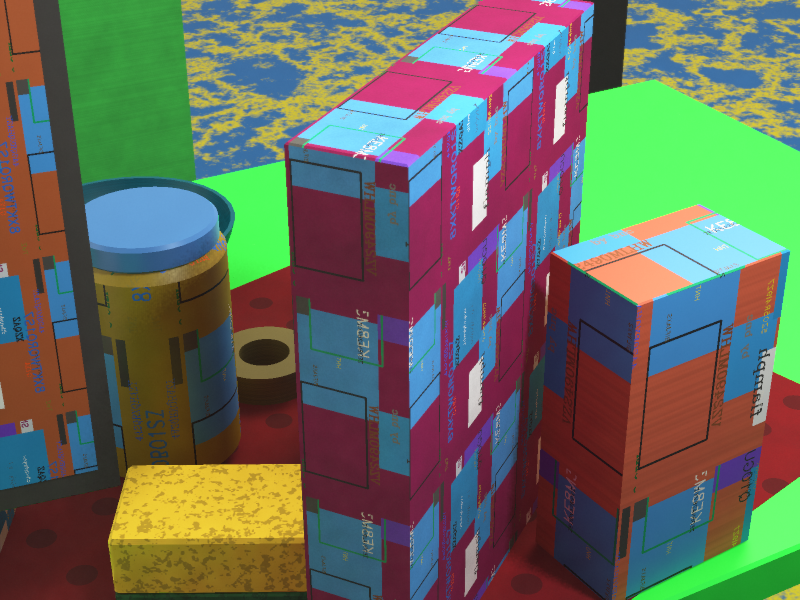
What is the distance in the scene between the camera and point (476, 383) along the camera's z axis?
63.1 cm

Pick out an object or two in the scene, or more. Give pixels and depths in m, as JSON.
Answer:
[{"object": "box", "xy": [655, 396], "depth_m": 0.650}]

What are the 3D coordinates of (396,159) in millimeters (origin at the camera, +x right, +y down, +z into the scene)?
(-1, -51, 513)

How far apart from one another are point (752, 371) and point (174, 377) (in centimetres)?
30.2

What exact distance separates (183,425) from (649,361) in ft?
0.891

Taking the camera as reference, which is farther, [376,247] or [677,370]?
[677,370]

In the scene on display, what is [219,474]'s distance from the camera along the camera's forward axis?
0.733 m

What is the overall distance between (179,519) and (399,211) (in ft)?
0.839

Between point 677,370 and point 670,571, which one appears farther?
point 670,571

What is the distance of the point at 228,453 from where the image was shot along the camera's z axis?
804 mm

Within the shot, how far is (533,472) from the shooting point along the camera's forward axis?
2.460ft

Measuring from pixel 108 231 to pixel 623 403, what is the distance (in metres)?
0.284

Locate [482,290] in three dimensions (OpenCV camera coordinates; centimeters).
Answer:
(3.6, -0.4, 61.2)

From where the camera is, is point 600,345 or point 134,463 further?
point 134,463

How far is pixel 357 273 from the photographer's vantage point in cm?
54.0

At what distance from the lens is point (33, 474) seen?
600 mm

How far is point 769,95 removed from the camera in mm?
2967

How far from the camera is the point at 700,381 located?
664 millimetres
